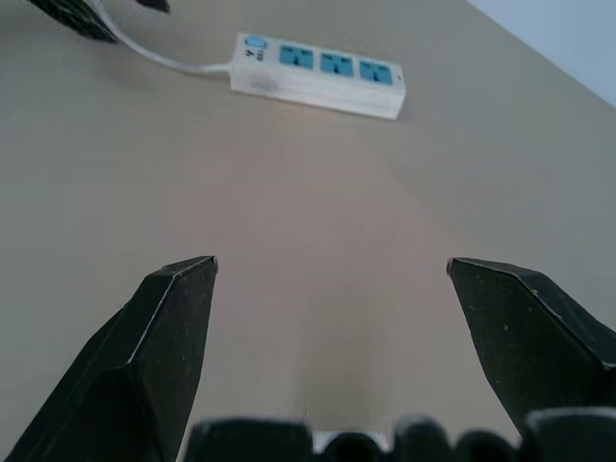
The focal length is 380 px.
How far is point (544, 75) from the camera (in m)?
0.564
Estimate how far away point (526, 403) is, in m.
0.071
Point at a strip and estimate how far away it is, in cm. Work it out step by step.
Position in the image: (318, 75)
Edges: (232, 60), (404, 94)
Size in the image = sqrt((404 - 232)^2 + (94 - 60)^2) = 175 px
Real size ≈ 17.9 cm
Distance = focal length * real size / size in the image = 380 * 17.9 / 175 = 38.9 cm
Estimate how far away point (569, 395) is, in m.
0.062
